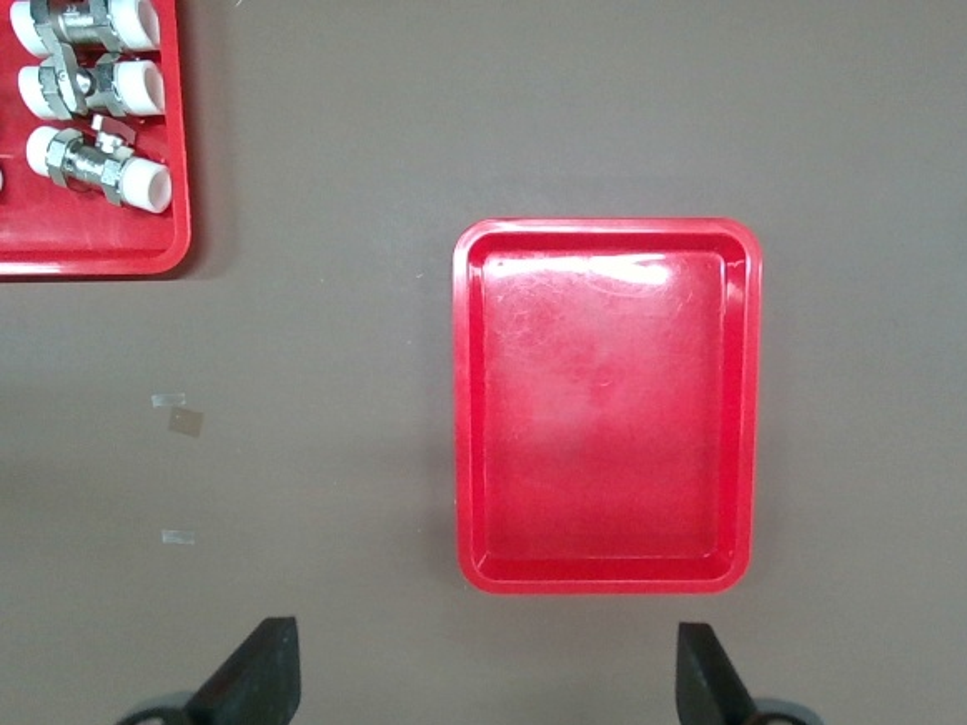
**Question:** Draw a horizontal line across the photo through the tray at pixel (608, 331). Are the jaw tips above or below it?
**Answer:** below

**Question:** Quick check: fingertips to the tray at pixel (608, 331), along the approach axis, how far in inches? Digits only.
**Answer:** 16.9

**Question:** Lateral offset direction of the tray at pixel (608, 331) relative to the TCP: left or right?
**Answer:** right

